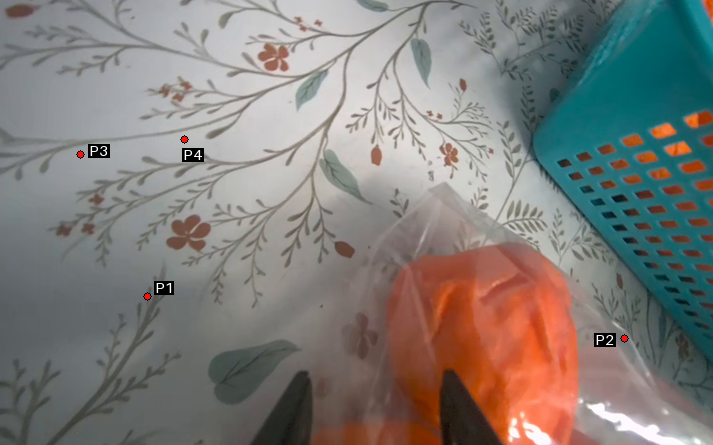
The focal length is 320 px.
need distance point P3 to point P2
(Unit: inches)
12 in.

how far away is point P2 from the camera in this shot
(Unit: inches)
8 in.

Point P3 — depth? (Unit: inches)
5 in.

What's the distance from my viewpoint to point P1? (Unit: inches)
5 in.

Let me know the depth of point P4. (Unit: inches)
5 in.

